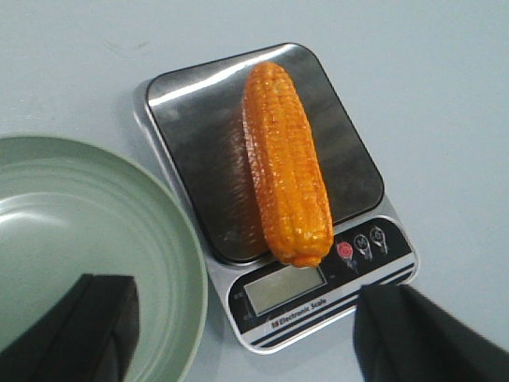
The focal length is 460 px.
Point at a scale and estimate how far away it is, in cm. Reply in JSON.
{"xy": [275, 303], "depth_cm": 29.5}
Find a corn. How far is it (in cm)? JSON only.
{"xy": [292, 197], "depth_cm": 26.4}
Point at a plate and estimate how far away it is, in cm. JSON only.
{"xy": [50, 210], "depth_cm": 29.5}
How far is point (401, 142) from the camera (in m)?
0.398
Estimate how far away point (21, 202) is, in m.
0.292
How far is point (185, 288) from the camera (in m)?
0.290
